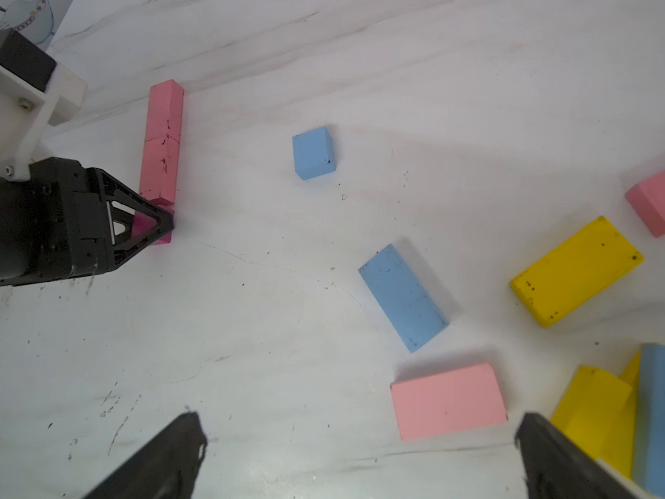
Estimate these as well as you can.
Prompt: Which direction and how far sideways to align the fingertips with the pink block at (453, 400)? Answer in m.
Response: right by 0.054

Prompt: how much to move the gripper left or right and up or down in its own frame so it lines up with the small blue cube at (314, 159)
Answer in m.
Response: left by 0.034 / up by 0.034

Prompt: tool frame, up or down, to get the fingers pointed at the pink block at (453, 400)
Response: down

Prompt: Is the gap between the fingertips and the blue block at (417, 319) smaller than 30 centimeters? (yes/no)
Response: Yes.

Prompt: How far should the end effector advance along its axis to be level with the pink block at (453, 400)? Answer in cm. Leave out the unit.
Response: 6.8

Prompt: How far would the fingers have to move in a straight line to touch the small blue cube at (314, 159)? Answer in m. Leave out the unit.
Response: 0.197

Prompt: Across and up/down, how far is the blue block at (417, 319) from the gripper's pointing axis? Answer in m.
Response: right by 0.036 / down by 0.037

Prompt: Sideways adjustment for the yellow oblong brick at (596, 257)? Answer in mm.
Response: right by 131

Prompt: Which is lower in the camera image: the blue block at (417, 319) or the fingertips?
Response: The fingertips.

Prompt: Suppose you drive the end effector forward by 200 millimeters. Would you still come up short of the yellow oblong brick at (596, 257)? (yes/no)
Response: No.

